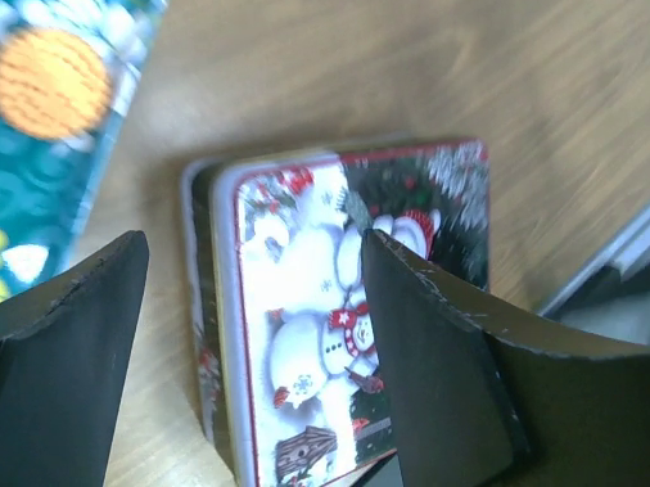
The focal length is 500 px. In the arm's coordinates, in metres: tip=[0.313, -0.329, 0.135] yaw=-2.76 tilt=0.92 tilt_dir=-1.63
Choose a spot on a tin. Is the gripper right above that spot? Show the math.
Tin: at (351, 294)
Where the gripper would land: (140, 194)
Error right in the picture ≈ 0.088 m
Error up in the picture ≈ -0.050 m
Picture right, in the arm's axes = (cos(yaw), sin(yaw)) = (cos(-2.76), sin(-2.76)) = (-0.928, -0.372)
Picture up, in the arm's axes = (-sin(yaw), cos(yaw)) = (0.372, -0.928)
Move = error right × picture right + error up × picture up = 0.088 × (-0.928, -0.372) + (-0.050) × (0.372, -0.928) = (-0.100, 0.014) m
Goal = tip + move = (0.313, -0.329) + (-0.100, 0.014) = (0.213, -0.315) m
Distance to move = √((-0.100)² + 0.014²) = 0.101 m
Lined up (within 0.02 m)? 0.101 ≥ 0.02, so no
